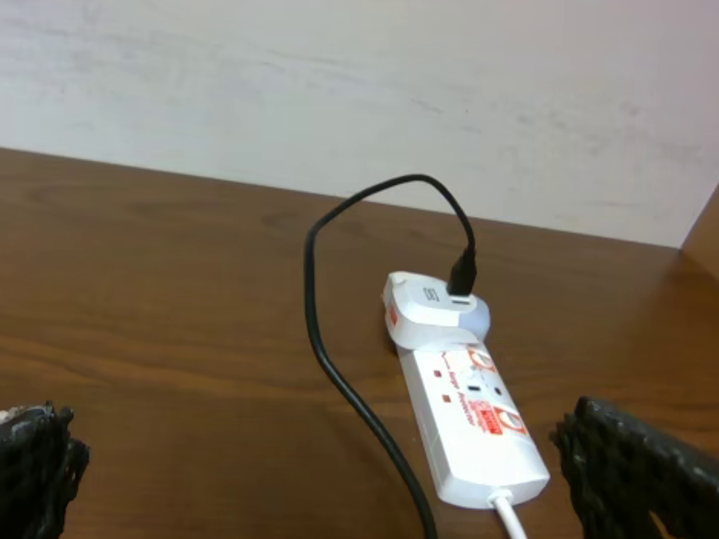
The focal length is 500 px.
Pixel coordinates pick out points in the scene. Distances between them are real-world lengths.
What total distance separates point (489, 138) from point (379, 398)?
0.39 metres

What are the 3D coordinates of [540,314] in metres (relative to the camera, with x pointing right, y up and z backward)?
(0.167, -0.042, -0.483)

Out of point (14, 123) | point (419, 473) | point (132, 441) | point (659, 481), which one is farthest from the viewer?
point (14, 123)

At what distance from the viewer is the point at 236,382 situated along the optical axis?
1.054 feet

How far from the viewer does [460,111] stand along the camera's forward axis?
590mm

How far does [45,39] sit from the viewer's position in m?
0.49

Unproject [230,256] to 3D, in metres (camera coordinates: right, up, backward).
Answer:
(-0.119, 0.012, -0.450)

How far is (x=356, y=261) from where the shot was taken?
0.49 meters

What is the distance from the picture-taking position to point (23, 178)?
1.623ft

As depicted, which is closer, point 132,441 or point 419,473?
point 132,441

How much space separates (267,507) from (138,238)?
11.52 inches

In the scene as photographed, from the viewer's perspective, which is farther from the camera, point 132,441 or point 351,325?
point 351,325

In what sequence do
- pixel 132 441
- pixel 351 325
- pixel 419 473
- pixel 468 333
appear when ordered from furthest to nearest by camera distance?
pixel 351 325, pixel 468 333, pixel 419 473, pixel 132 441

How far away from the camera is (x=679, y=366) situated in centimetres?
45.8

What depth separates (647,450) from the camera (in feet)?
0.25

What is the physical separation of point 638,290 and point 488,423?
0.35m

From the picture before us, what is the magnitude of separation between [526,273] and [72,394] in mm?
445

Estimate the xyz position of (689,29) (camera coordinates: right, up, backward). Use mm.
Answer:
(354, 260, -574)

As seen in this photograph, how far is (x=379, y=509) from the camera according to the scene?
0.877ft

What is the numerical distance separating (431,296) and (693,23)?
1.535 ft

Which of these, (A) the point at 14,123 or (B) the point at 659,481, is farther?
(A) the point at 14,123

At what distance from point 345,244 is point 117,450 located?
312 mm

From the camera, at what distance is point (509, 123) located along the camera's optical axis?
1.985ft
